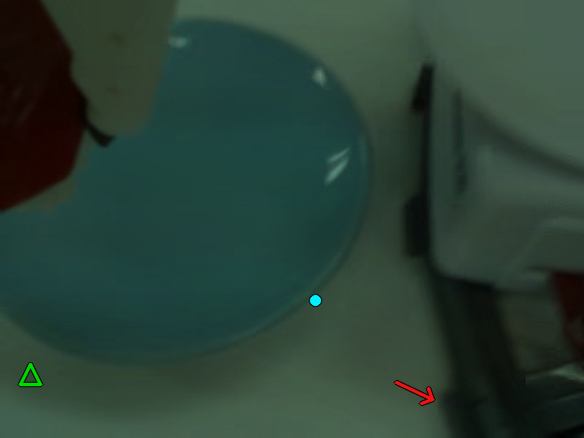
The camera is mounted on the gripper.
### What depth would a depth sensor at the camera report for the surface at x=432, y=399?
0.214 m.

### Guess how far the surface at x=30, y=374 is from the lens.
0.220 m.

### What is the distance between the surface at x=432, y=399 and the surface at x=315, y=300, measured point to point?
0.057 m.

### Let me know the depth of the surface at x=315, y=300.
0.232 m.

